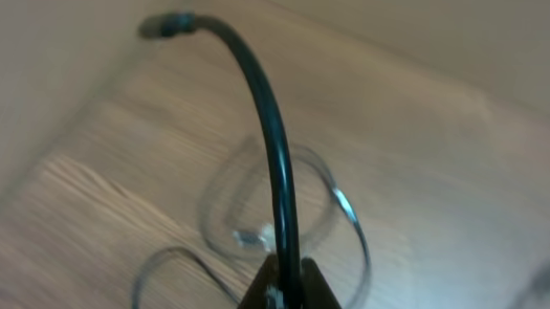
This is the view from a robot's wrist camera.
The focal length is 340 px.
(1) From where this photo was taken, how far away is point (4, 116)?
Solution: ~41.7 cm
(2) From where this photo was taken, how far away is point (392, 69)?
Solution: ~51.2 cm
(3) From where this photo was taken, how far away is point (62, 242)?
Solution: ~42.9 cm
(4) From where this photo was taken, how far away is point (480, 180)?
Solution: ~42.7 cm
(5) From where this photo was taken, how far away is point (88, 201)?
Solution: ~45.0 cm
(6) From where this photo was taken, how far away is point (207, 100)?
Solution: ~50.7 cm
